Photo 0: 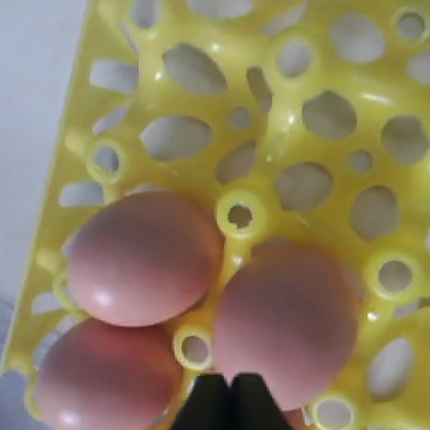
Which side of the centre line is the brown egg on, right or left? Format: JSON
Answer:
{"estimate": "left"}
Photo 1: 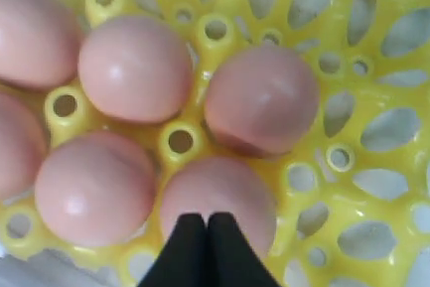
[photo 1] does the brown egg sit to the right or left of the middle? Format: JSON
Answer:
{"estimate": "left"}
